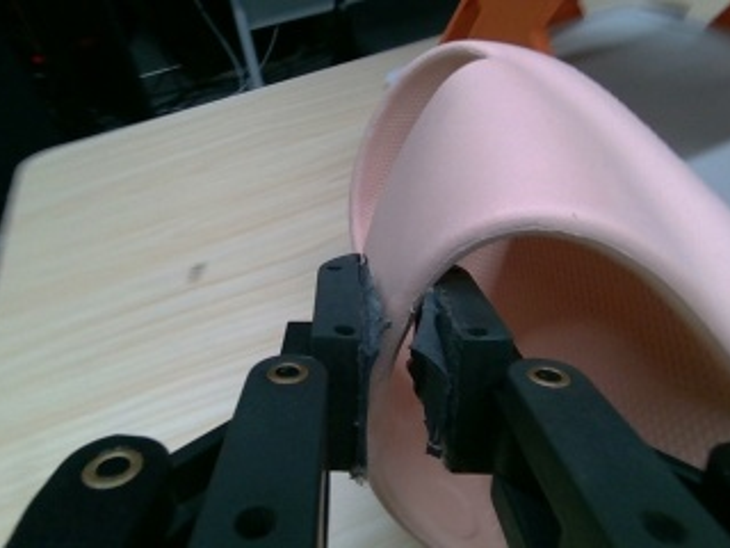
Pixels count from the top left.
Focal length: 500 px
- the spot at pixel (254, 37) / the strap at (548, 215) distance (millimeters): 2103
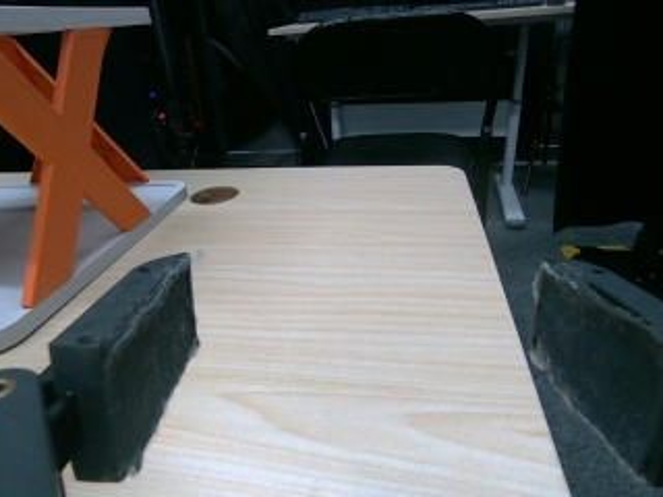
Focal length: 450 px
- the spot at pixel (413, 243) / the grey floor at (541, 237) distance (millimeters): 1385
